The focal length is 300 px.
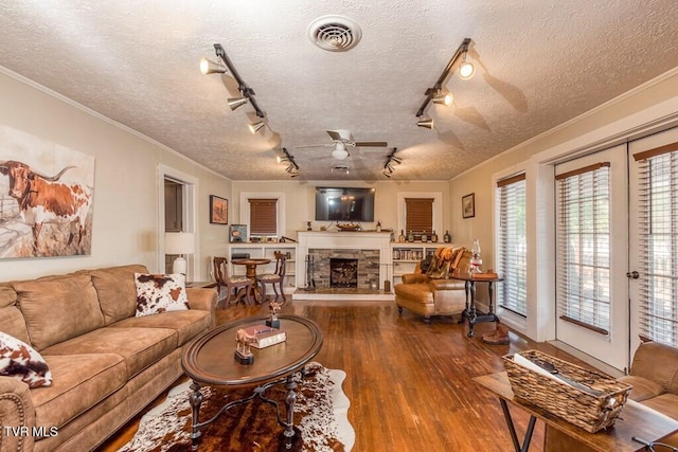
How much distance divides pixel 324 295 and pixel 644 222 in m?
4.69

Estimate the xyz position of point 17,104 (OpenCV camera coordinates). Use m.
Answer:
(-2.44, -0.93, 2.30)

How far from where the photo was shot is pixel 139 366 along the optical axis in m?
2.02

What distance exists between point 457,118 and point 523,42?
1.21 metres

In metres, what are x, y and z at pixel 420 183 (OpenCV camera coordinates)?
(1.77, -0.93, 6.61)

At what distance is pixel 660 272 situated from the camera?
2412 mm

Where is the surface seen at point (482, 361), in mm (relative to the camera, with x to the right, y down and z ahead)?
(1425, 1346, 3006)

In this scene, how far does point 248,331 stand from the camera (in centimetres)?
209

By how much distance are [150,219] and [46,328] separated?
2.01m

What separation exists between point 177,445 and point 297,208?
5232 millimetres

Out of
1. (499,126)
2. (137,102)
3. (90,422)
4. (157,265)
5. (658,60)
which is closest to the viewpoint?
(90,422)

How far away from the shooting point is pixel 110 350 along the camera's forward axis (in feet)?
6.50

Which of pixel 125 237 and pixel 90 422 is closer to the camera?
pixel 90 422

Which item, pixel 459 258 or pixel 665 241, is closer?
pixel 665 241

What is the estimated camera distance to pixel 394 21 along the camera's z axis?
5.48 ft

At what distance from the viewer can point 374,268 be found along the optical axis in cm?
652

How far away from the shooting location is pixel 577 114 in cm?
297

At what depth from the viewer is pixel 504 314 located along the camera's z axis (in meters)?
4.41

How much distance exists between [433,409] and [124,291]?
110 inches

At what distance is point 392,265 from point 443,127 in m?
3.67

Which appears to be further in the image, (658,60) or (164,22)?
(658,60)

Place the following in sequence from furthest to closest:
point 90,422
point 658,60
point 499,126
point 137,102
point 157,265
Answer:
1. point 157,265
2. point 499,126
3. point 137,102
4. point 658,60
5. point 90,422

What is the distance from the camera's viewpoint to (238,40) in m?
1.84
